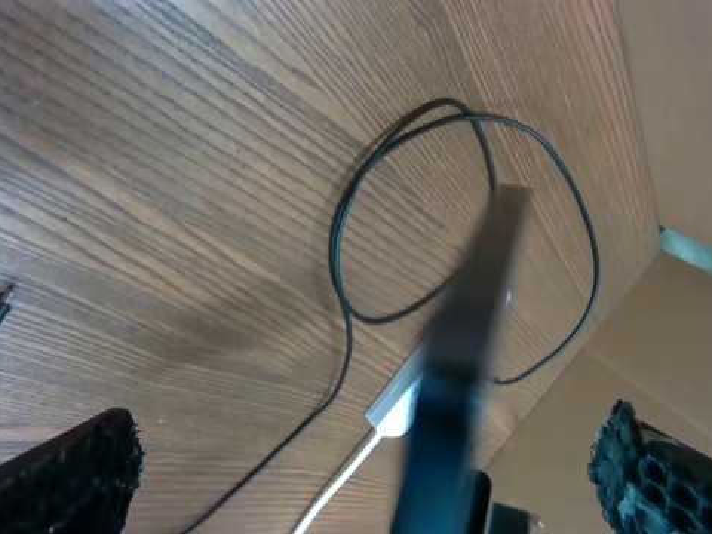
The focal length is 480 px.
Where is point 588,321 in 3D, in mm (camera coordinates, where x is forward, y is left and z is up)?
(765, -378, -88)

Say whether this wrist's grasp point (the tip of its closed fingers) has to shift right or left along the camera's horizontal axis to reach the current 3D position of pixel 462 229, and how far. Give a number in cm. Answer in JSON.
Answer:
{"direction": "right", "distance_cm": 10.0}

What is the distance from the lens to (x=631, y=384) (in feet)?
2.42

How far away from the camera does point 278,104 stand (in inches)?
11.89

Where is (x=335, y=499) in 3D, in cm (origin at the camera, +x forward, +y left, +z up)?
(57.6, 2.4, -27.8)

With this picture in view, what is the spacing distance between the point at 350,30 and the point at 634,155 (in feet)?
1.49

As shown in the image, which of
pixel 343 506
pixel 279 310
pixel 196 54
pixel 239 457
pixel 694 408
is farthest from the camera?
pixel 694 408

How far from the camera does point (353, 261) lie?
40.5 cm

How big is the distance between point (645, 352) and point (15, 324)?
81.1 centimetres

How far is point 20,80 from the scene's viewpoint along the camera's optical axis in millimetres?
228

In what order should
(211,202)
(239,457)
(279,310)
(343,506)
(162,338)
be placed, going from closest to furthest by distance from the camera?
(211,202), (162,338), (279,310), (239,457), (343,506)

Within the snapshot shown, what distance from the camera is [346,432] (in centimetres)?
52.3

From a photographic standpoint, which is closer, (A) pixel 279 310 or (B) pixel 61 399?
(B) pixel 61 399

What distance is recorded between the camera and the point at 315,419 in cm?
48.0

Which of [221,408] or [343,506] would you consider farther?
[343,506]

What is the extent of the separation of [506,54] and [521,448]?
2.118 feet

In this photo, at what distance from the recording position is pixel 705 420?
666mm

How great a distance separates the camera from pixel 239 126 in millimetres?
296

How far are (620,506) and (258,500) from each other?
474mm

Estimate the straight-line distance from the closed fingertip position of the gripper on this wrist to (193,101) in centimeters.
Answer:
23.8

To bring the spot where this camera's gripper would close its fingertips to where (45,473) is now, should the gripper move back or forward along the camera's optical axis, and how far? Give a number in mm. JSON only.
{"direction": "back", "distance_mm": 23}

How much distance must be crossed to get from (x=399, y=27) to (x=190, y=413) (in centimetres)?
32.6

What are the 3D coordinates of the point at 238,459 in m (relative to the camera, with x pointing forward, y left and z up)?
(0.444, 0.108, -0.176)

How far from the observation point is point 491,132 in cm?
42.4

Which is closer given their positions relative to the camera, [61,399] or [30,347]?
[30,347]

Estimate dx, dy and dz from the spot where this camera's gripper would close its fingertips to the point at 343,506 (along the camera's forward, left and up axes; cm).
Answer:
(50.1, 1.8, -26.4)

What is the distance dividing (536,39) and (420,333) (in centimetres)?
29.8
